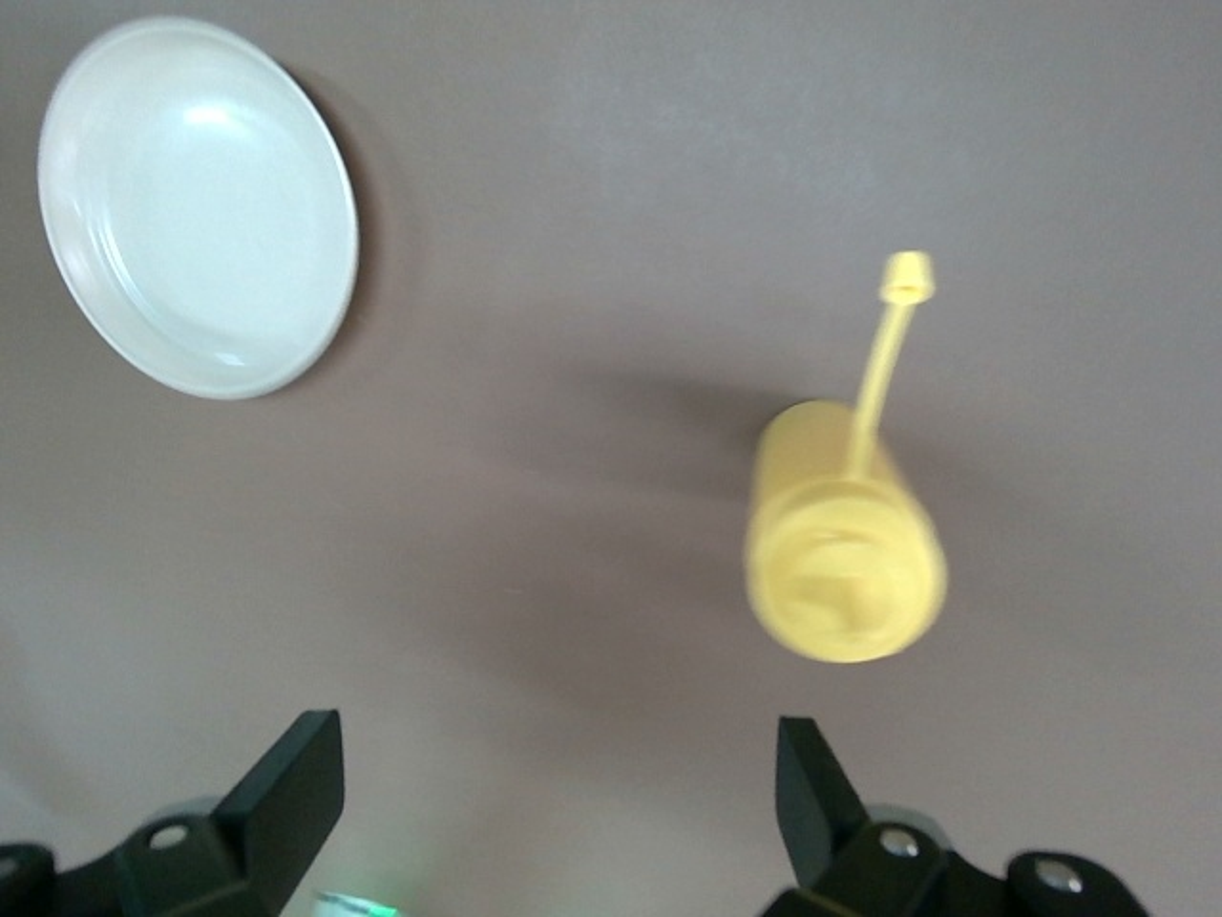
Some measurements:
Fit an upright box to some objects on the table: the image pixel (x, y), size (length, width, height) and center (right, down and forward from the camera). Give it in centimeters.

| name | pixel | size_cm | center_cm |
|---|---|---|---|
| yellow cup with straw | [844, 564] | [13.1, 6.3, 18.8] | [8.6, -1.4, 30.5] |
| white plate | [199, 211] | [19.9, 19.0, 1.9] | [-23.6, -13.7, 42.7] |

